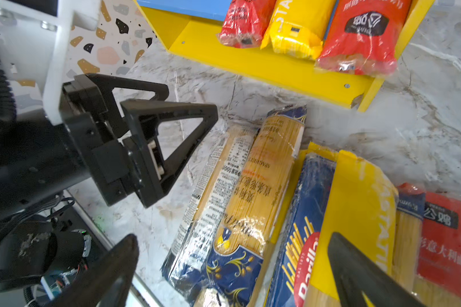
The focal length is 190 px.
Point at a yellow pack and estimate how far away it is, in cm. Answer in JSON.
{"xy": [359, 214], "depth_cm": 22.2}
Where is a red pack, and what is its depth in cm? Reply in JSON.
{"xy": [373, 7], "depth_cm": 20.1}
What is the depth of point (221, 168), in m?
0.33
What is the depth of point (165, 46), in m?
0.54
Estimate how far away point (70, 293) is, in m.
0.06
